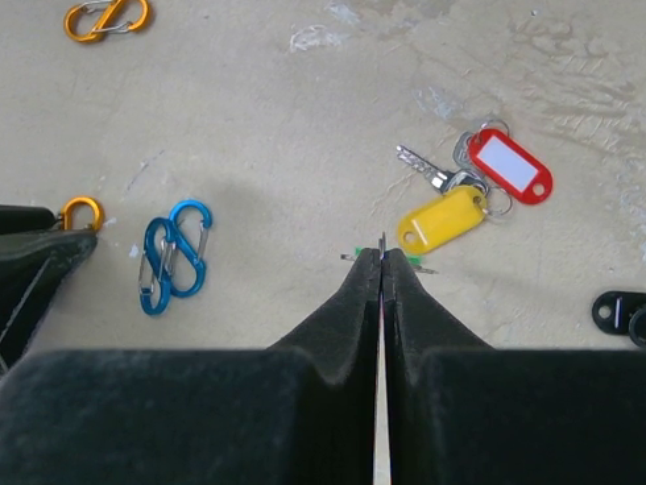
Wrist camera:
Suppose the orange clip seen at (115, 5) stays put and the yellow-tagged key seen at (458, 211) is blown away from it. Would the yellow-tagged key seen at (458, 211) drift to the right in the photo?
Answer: Yes.
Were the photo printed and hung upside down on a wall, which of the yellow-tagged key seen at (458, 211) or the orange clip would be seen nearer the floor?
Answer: The orange clip.
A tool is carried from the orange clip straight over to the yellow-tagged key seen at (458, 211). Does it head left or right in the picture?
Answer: Right.
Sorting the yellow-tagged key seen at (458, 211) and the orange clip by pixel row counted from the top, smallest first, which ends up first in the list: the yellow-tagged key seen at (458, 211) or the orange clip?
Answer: The orange clip.
